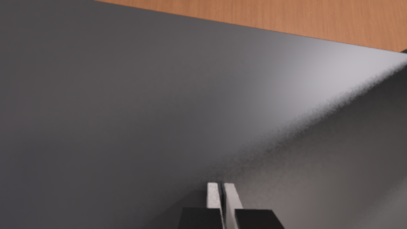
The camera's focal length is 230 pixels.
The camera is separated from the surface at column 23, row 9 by 16.0 cm.
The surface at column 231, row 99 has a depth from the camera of 17.3 cm.
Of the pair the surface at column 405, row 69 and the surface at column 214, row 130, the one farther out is the surface at column 405, row 69.
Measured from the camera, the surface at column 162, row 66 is 16.9 cm away.
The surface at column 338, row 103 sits 19.0 cm from the camera.
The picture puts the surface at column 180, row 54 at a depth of 17.4 cm.
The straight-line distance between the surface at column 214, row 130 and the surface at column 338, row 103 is 10.8 cm.
